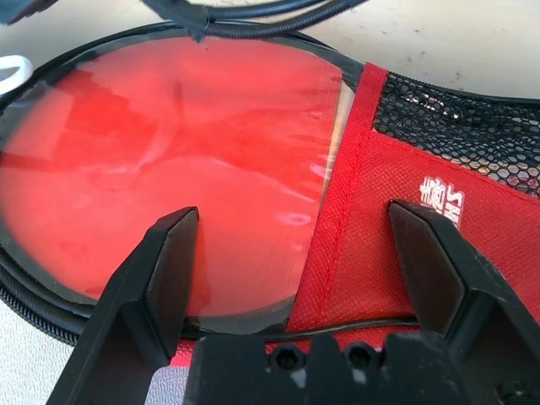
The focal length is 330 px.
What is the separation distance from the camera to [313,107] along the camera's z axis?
0.160 m

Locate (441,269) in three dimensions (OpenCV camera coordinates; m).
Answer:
(0.044, 0.017, 0.085)

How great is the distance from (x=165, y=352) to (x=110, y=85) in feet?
0.478

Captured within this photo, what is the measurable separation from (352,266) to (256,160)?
6.0 centimetres

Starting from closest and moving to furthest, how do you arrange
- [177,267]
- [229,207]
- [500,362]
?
1. [500,362]
2. [177,267]
3. [229,207]

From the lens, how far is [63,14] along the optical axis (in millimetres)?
203

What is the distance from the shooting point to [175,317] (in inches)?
3.59

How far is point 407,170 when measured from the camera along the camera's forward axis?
0.138 metres

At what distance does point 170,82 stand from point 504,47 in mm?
203

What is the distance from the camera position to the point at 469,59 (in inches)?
7.77

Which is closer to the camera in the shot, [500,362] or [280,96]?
[500,362]

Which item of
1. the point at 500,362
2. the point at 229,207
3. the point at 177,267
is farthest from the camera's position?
the point at 229,207

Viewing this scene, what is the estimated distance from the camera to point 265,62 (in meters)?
0.178

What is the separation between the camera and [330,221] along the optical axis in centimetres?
12.8

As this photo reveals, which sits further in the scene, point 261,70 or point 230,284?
point 261,70

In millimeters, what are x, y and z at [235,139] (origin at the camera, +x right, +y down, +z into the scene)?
(-16, -30, 152)

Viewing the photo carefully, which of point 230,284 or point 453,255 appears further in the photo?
point 230,284

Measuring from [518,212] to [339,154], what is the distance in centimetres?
7.1

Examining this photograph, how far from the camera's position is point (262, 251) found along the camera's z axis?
126mm

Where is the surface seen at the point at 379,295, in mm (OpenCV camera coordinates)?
(37, 31, 114)

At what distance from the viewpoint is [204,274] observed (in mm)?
121
